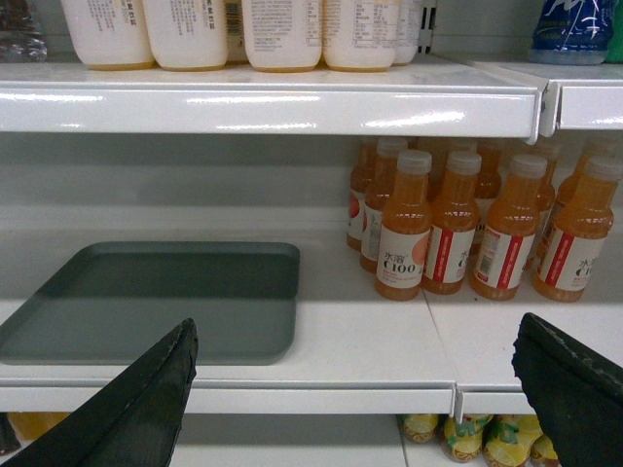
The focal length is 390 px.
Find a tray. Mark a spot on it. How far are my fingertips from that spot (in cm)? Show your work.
Where the fingertips would meet: at (352, 328), depth ≈ 10.1 cm
Tray: at (113, 274), depth ≈ 56.8 cm
Forward = object depth - fingertip depth = 56.8 - 10.1 = 46.7 cm
Right of the fingertips ≈ -30.9 cm
Down from the fingertips ≈ 2.8 cm
Distance = sqrt(forward^2 + right^2 + down^2) = sqrt(46.7^2 + (-30.9)^2 + 2.8^2) = 56.1 cm
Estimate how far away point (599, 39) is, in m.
0.378
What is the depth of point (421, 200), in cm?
47.6
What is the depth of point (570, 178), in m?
0.503
